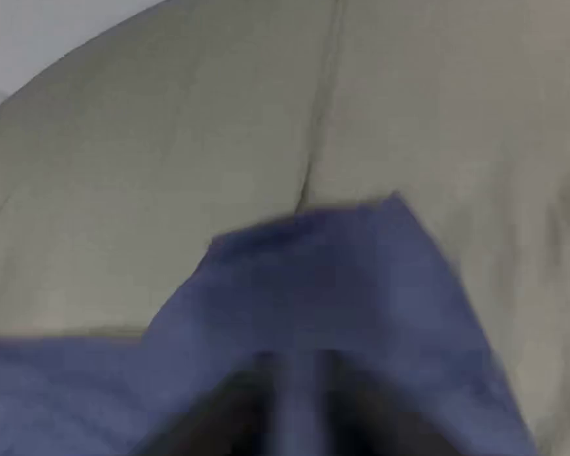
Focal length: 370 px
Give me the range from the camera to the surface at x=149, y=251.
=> 28.8 centimetres
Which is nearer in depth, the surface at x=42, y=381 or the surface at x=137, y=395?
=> the surface at x=137, y=395
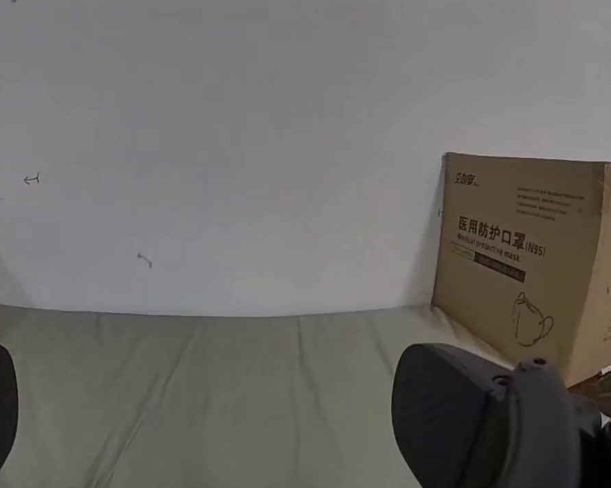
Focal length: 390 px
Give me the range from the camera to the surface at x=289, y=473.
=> 55.0 centimetres
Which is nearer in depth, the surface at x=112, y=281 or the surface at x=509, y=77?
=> the surface at x=112, y=281
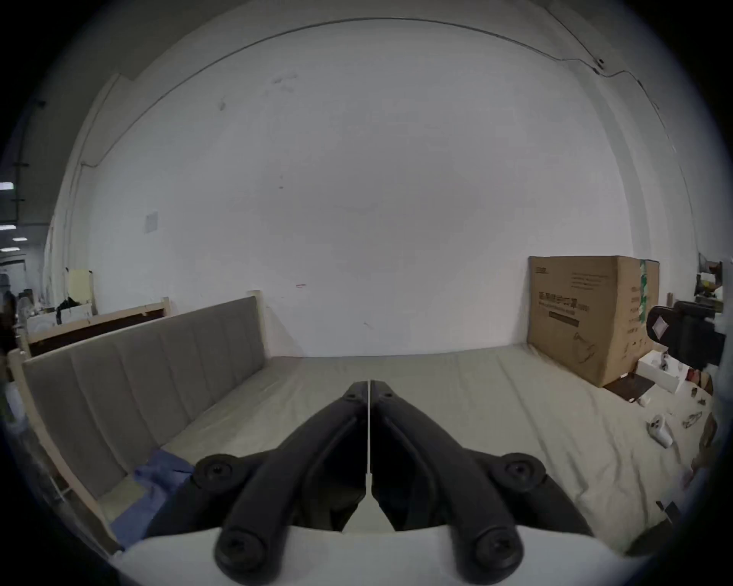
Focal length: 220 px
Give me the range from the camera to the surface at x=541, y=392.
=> 55.2 centimetres
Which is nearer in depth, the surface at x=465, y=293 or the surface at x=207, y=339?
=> the surface at x=207, y=339
